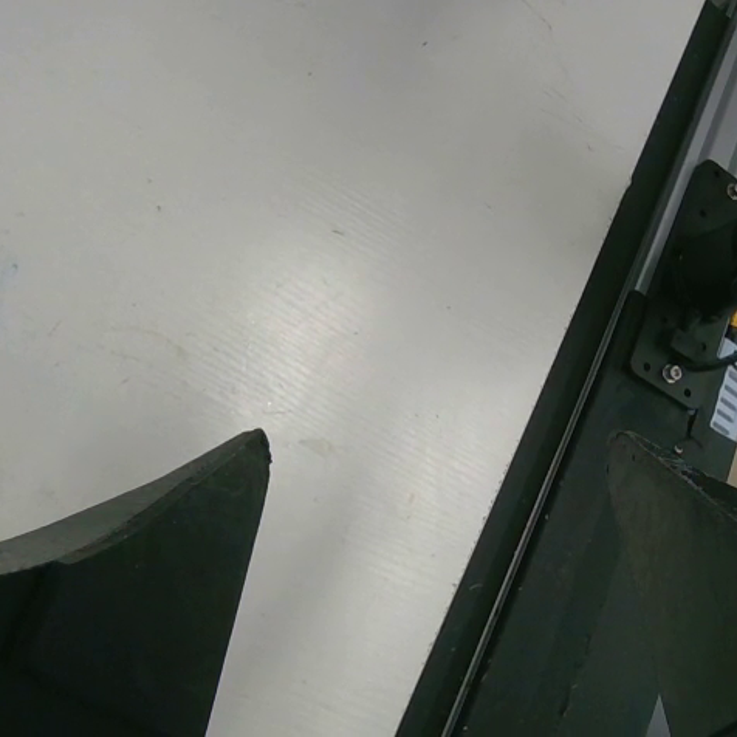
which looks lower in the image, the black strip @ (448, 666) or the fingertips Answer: The black strip @ (448, 666).
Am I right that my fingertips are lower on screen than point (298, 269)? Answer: Yes.
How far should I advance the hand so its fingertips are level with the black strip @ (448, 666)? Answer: 1.4 cm.
